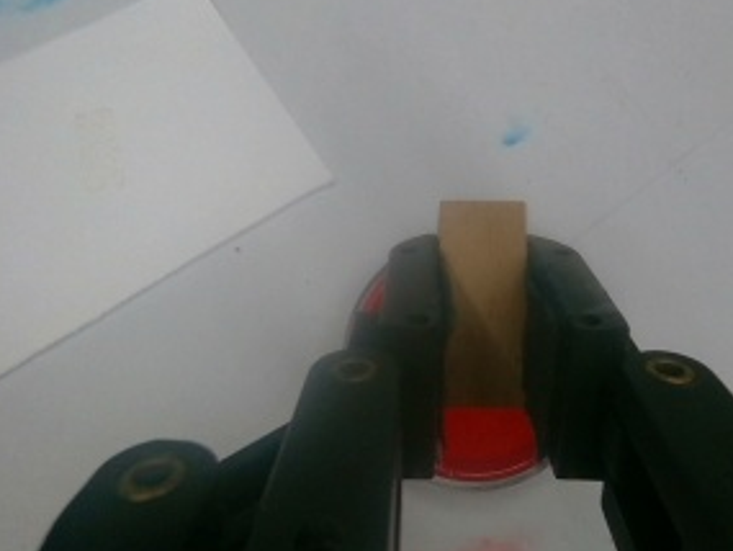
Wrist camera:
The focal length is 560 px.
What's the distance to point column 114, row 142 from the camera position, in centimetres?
Estimated at 21.0 centimetres.
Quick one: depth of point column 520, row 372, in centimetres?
About 9.4 centimetres from the camera.
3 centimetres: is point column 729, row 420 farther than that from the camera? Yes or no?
Yes
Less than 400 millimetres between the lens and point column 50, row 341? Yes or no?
Yes
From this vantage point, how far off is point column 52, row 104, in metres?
It's 0.215 metres away.
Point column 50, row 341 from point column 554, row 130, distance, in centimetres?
Roughly 19.1 centimetres in a straight line.
